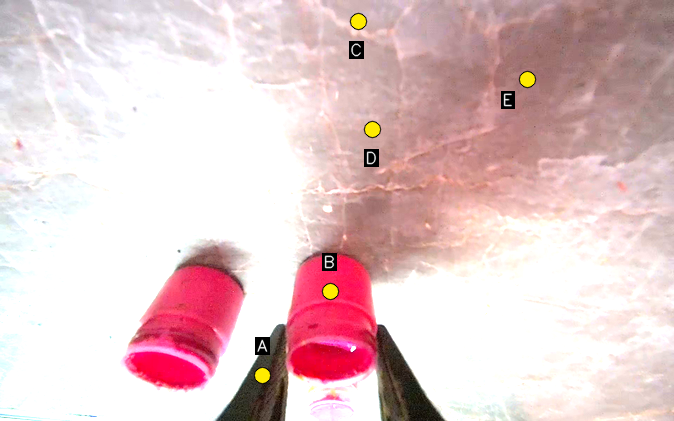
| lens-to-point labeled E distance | 6.4 centimetres. |
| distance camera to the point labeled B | 8.3 centimetres. |
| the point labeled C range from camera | 5.7 centimetres. |
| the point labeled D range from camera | 7.0 centimetres. |
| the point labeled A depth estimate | 7.1 centimetres. |
